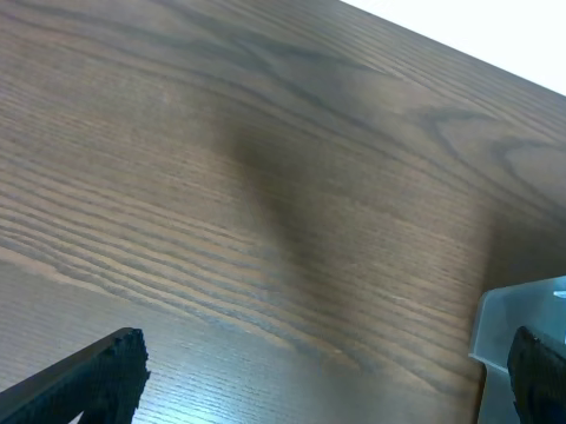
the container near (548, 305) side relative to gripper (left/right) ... right
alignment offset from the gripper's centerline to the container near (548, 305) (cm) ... right 16.1, down 10.3
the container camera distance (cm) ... 26.6
